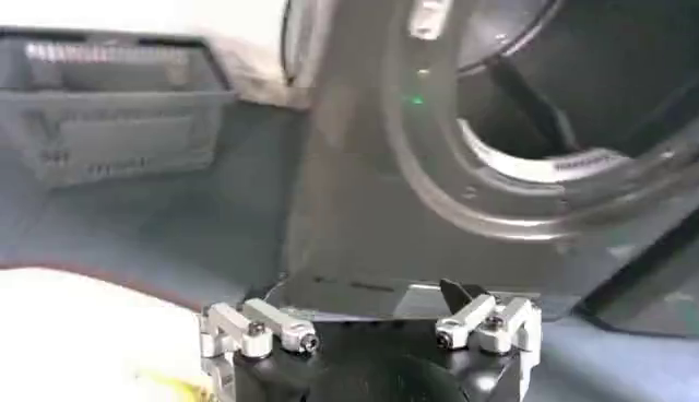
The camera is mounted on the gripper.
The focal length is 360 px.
**Of the spot at 270,93 and the spot at 558,291, which has the smaller depth?
[A] the spot at 558,291 [B] the spot at 270,93**
A

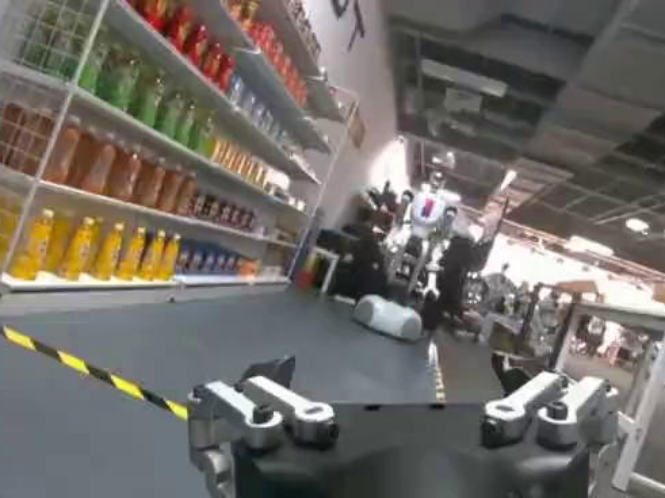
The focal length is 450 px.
**Of the spot at 534,37 and the spot at 151,349, which has the smaller depth?
[A] the spot at 534,37 [B] the spot at 151,349**
B

